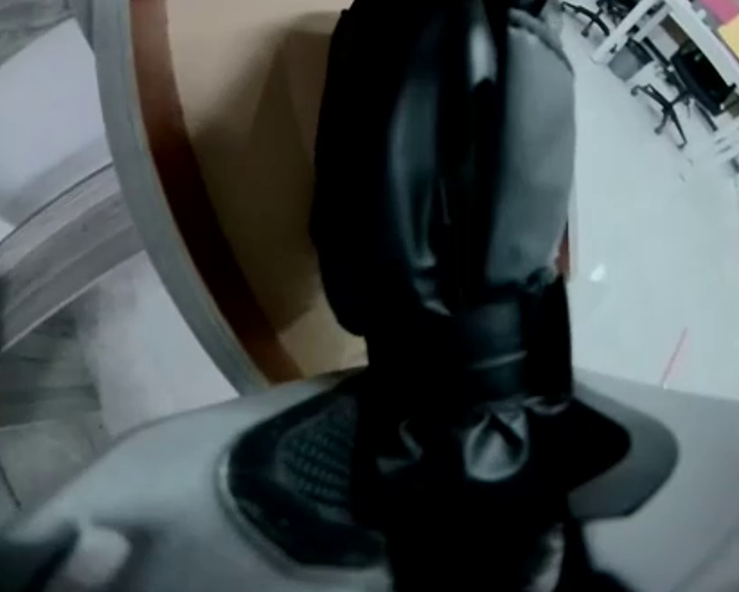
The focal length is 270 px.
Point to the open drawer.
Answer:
(245, 121)

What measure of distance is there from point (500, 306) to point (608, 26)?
342.2cm

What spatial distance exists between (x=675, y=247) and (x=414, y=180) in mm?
1907

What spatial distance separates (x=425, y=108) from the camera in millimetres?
61

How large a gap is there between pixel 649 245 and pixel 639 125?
1041 mm

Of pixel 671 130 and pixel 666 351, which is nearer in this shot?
pixel 666 351

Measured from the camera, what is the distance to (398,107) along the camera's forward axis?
0.202ft

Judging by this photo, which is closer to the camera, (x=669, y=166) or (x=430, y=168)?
(x=430, y=168)

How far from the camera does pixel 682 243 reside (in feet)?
3.069

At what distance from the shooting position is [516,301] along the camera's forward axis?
2.64 inches

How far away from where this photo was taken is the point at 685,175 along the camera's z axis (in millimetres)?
1043

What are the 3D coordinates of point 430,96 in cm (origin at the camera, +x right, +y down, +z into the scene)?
(1.4, -5.3, 5.9)

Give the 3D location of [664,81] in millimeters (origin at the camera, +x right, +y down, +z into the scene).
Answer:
(3051, -2187, 1189)

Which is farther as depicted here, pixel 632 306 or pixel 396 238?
pixel 632 306

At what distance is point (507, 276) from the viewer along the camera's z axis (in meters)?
0.065

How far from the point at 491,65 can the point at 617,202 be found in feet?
4.767

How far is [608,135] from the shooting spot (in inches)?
37.29

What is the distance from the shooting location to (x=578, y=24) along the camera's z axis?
3.746 ft
